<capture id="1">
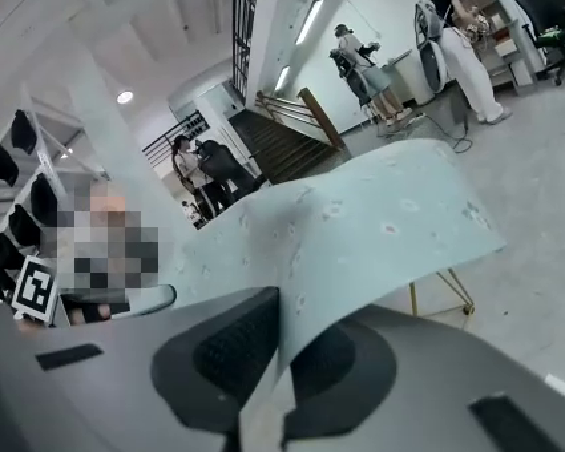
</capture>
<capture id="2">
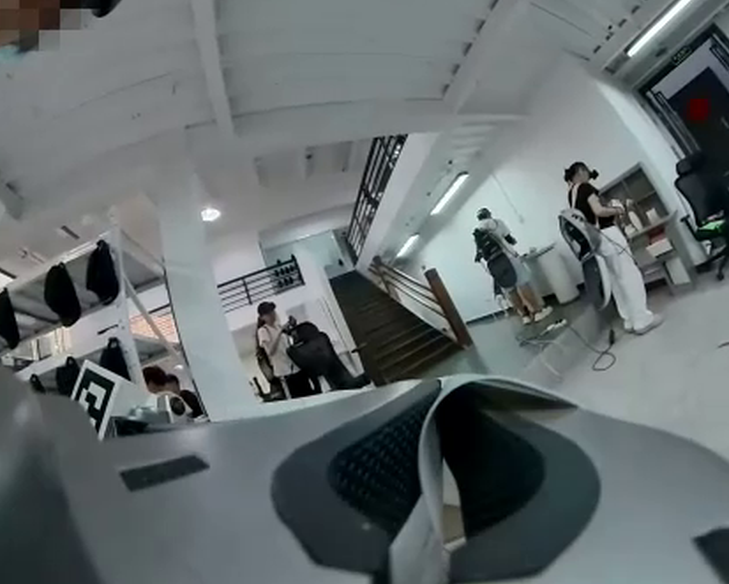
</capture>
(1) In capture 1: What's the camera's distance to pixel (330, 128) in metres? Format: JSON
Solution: {"estimate_m": 3.19}
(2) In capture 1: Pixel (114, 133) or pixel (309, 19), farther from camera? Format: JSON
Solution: {"estimate": "pixel (309, 19)"}
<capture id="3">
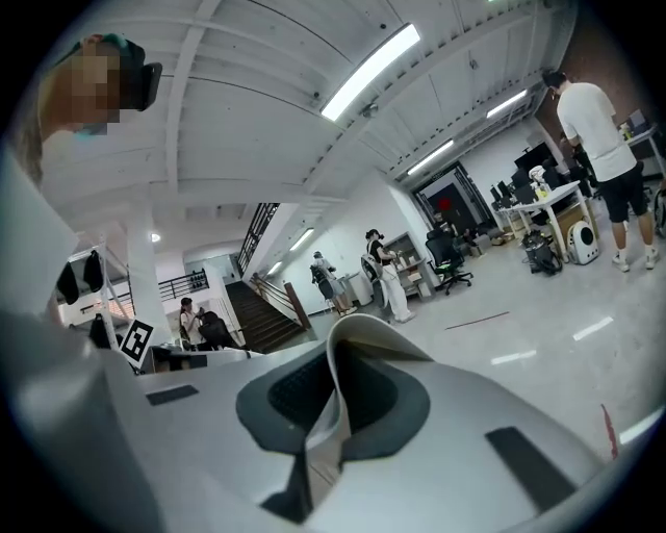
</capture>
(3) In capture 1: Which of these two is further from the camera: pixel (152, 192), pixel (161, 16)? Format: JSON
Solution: {"estimate": "pixel (161, 16)"}
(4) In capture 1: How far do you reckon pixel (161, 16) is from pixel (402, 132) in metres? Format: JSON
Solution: {"estimate_m": 6.86}
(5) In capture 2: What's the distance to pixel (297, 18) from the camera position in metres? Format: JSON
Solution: {"estimate_m": 1.21}
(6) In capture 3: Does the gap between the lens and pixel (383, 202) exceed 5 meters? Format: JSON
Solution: {"estimate": false}
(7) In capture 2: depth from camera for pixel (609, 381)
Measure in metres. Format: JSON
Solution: {"estimate_m": 1.28}
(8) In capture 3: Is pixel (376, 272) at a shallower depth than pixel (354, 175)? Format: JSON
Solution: {"estimate": true}
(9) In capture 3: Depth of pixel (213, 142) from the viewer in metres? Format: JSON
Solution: {"estimate_m": 1.17}
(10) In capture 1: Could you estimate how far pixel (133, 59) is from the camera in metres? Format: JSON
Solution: {"estimate_m": 4.04}
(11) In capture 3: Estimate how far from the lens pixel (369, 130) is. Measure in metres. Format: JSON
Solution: {"estimate_m": 2.04}
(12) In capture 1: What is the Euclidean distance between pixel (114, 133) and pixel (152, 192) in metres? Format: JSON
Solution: {"estimate_m": 0.50}
